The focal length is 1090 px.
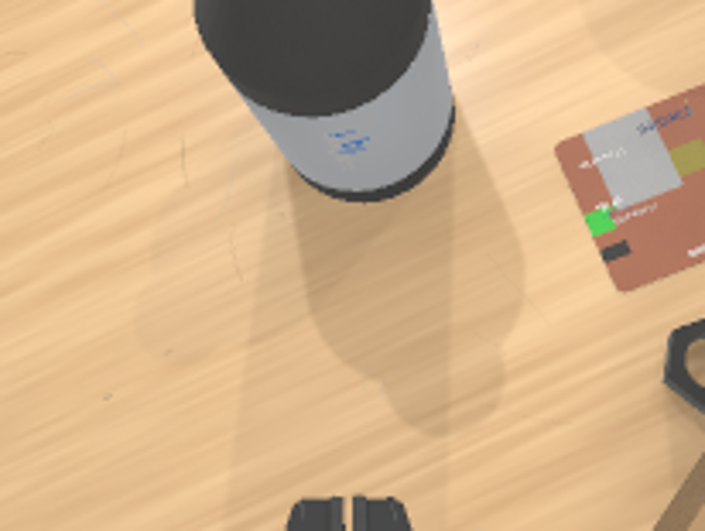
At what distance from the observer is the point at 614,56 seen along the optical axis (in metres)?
0.36

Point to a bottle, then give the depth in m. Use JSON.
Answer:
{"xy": [323, 18], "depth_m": 0.253}

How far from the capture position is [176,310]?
368 mm

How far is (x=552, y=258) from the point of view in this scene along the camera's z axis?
0.35 meters

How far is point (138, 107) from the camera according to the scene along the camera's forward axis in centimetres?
38.6

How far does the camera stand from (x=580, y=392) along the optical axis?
341 millimetres
